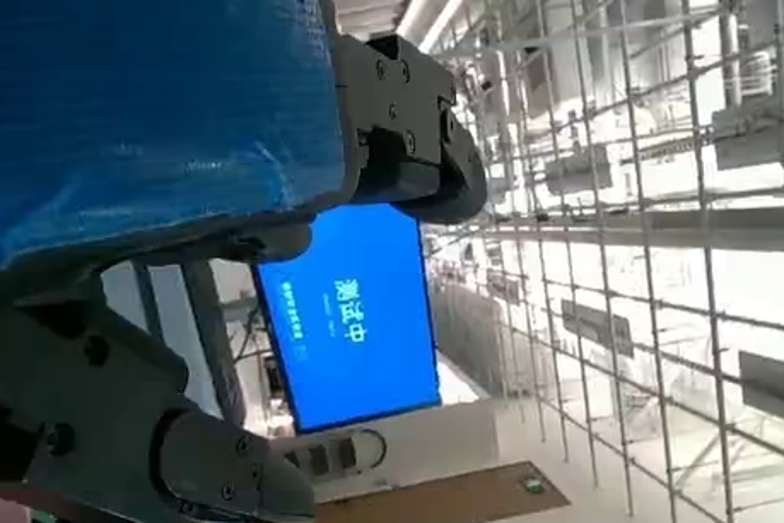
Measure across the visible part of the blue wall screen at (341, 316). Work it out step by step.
Physical size: about 30.7 cm
Edge pixels: (270, 332), (427, 298)
Size in the image = sqrt((427 - 270)^2 + (332 - 298)^2) = 161 px
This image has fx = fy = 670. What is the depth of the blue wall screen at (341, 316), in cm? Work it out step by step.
Distance = focal length * physical size / size in the image = 670 * 30.7 / 161 = 127.8 cm
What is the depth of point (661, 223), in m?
3.732
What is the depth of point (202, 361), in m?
1.160
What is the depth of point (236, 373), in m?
1.341
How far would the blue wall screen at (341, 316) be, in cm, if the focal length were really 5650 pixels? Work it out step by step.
Distance = focal length * physical size / size in the image = 5650 * 30.7 / 161 = 1077.4 cm
